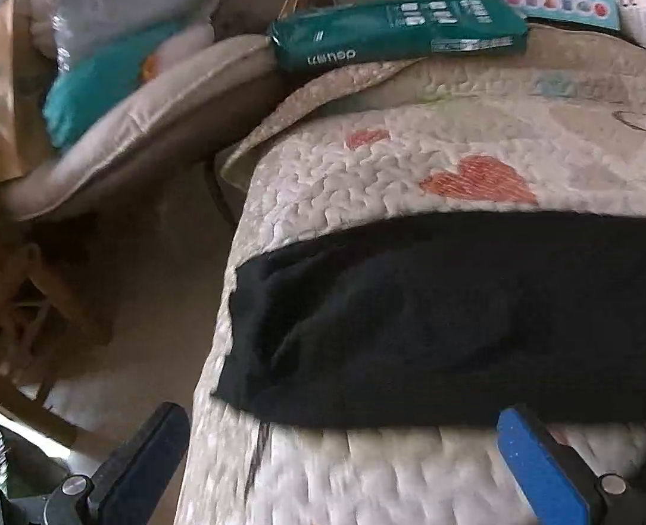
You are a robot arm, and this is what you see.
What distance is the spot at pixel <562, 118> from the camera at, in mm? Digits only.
332
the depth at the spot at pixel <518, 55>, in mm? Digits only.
382
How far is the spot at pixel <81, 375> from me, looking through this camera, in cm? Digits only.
67.9
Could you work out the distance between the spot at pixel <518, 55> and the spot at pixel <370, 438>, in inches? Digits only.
19.2
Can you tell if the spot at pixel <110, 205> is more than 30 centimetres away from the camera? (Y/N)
Y
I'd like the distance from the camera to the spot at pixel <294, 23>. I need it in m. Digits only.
0.432
